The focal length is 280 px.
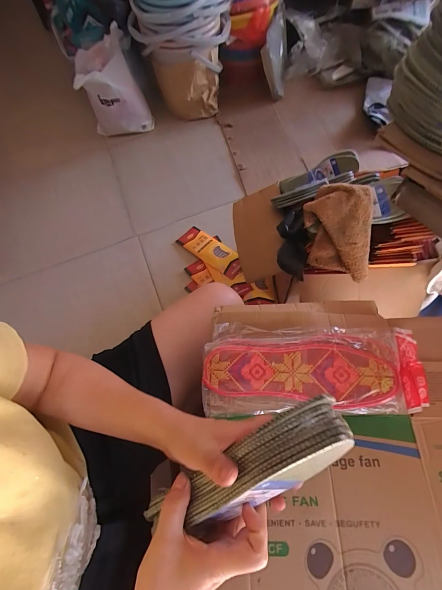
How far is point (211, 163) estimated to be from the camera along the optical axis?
1373mm

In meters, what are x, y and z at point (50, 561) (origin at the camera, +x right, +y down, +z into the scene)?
(-0.143, 0.223, 0.239)

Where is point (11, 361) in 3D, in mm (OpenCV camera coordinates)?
(-216, 69, 293)

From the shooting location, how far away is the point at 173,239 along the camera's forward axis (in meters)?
1.14

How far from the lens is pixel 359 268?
2.026 feet

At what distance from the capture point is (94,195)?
4.342ft

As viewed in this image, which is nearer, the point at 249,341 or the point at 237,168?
the point at 249,341

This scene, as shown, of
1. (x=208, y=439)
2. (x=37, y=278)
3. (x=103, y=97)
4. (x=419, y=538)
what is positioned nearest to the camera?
(x=208, y=439)

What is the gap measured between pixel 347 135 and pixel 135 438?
5.056 ft

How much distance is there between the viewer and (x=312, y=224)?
0.65 metres

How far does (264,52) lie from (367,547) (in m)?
1.64

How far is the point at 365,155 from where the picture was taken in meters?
1.31

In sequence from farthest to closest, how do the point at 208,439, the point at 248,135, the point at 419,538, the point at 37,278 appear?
the point at 248,135 → the point at 37,278 → the point at 419,538 → the point at 208,439

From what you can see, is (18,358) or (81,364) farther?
(81,364)

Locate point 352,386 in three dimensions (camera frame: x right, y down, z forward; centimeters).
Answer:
(17.7, 12.3, 38.3)

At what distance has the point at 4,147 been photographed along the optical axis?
1347mm

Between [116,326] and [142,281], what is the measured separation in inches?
7.63

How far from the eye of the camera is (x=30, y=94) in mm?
1300

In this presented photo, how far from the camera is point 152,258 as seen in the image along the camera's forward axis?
1102 millimetres

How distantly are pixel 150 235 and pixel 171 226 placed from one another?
9.3cm

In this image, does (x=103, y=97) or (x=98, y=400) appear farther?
(x=103, y=97)

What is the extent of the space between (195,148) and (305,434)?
1.48 meters

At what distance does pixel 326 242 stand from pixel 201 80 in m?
1.07
